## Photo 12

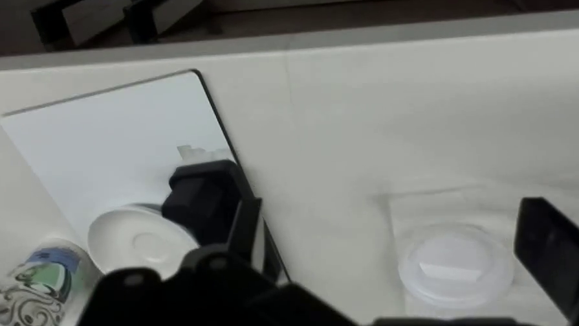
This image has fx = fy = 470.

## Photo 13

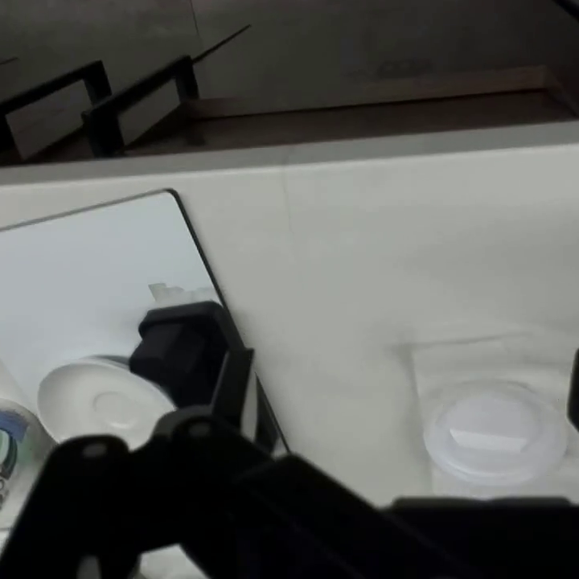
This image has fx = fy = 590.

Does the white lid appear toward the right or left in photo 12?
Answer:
Right.
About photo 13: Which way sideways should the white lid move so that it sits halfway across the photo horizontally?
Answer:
Left.
